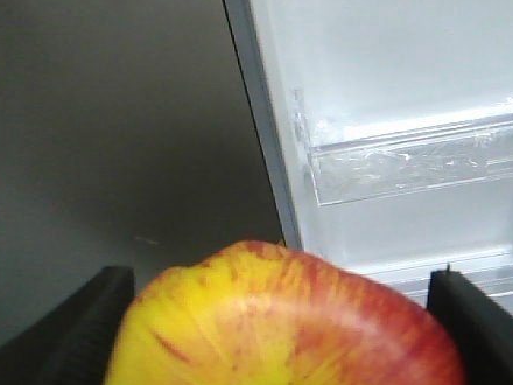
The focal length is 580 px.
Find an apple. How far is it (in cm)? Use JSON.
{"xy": [260, 354], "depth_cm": 9.0}
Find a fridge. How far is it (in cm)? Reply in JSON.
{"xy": [450, 72], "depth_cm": 53.6}
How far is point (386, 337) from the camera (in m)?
0.091
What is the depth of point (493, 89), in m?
0.558
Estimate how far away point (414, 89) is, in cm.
54.5
